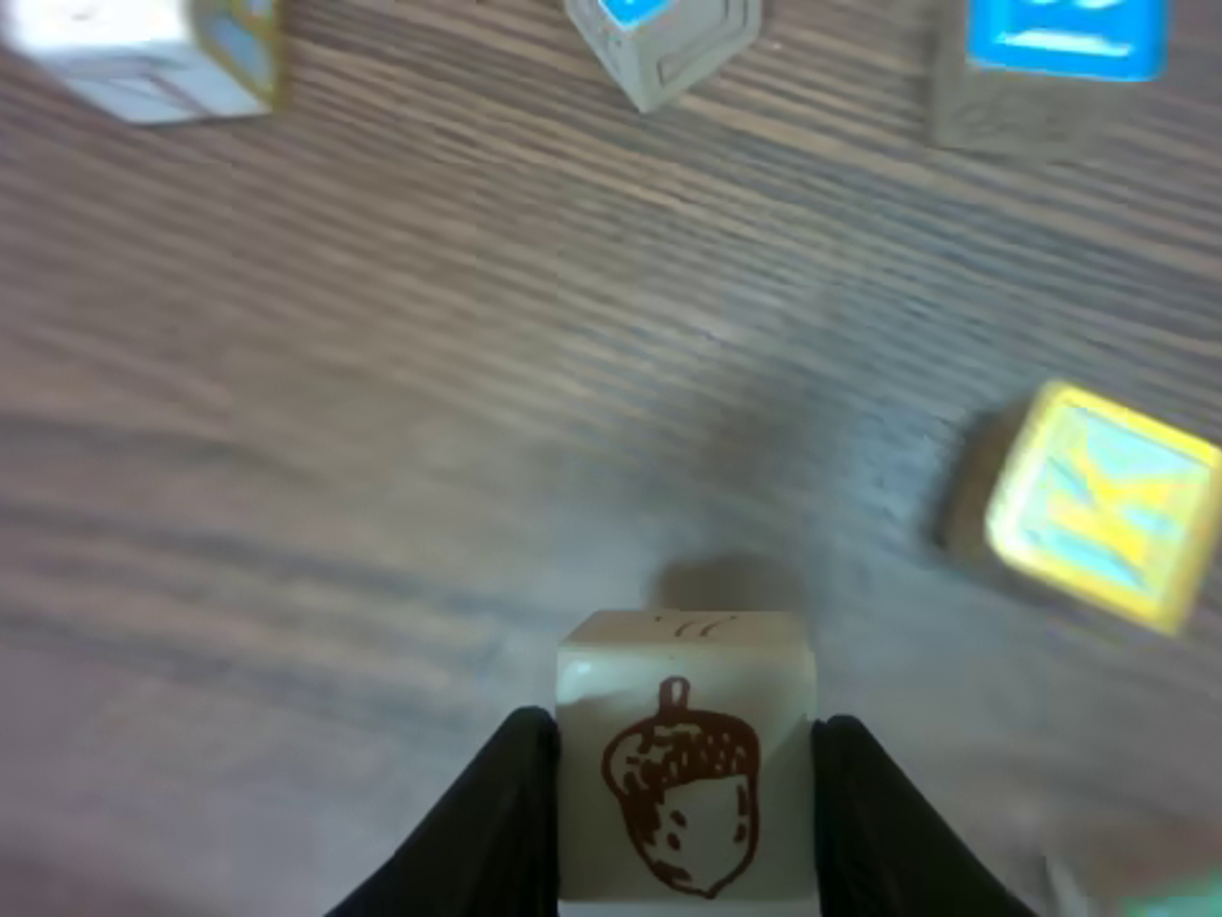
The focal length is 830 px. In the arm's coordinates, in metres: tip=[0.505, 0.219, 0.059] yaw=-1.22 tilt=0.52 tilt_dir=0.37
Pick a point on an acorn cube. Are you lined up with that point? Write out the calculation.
Acorn cube: at (686, 760)
Where the gripper would land: (711, 758)
Gap right in the image ≈ -0.003 m
Gap up in the image ≈ 0.000 m
Image right, in the arm's axes = (cos(yaw), sin(yaw)) = (cos(-1.22), sin(-1.22)) = (0.344, -0.939)
Image up, in the arm's axes = (-sin(yaw), cos(yaw)) = (0.939, 0.344)
Move = gap right × image right + gap up × image up = -0.003 × (0.344, -0.939) + 0.000 × (0.939, 0.344) = (-0.001, 0.003) m
Target = tip + move = (0.505, 0.219) + (-0.001, 0.003) = (0.504, 0.222) m
Distance to move = √((-0.001)² + 0.003²) = 0.003 m
Lined up (within 0.02 m)? 0.003 < 0.02, so yes
